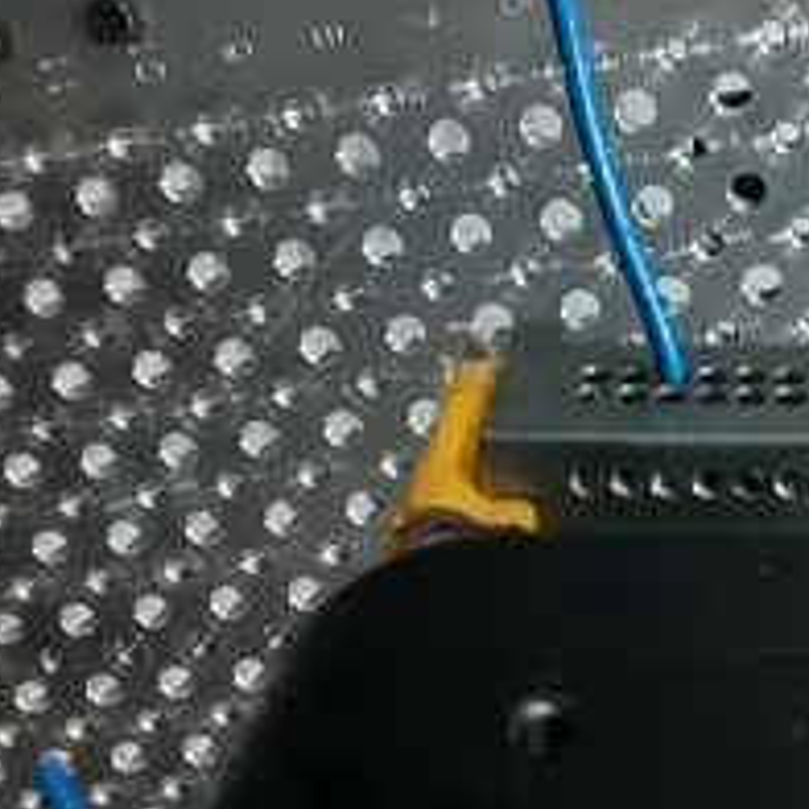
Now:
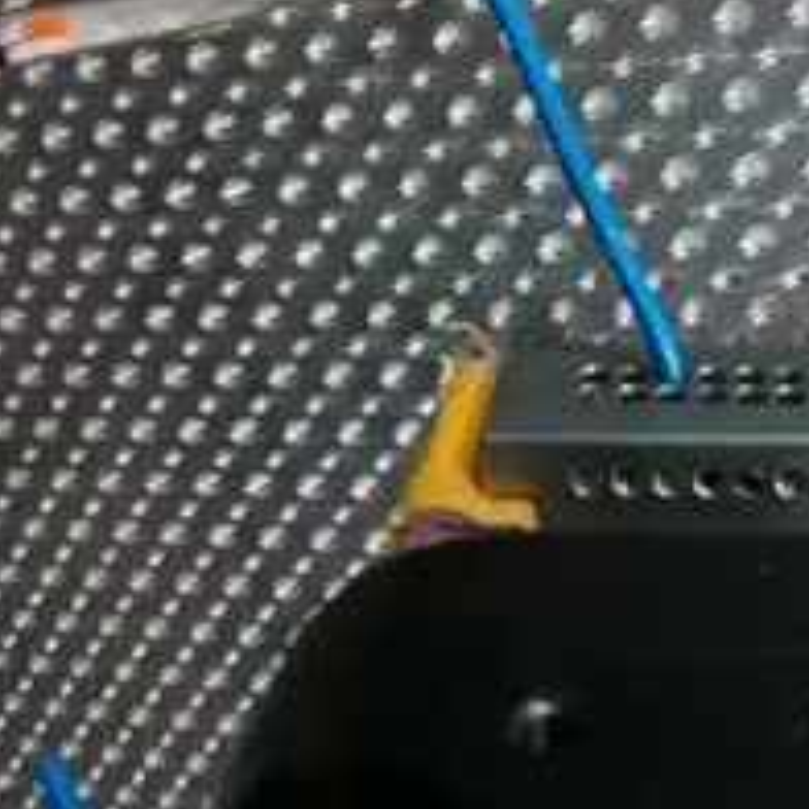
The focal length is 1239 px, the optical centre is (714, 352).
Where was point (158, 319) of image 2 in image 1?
out of view
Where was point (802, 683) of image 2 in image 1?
on the gripper
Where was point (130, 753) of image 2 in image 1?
out of view
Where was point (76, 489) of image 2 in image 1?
out of view
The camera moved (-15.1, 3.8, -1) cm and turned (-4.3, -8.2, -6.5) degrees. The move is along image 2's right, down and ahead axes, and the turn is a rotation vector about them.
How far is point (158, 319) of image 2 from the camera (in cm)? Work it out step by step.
Same point in image 1: out of view, so can't triangulate
Depth ~ 40.6 cm
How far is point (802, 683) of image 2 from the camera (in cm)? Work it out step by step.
Same point in image 1: it moves with the camera, so can't triangulate
Depth ~ 7.7 cm
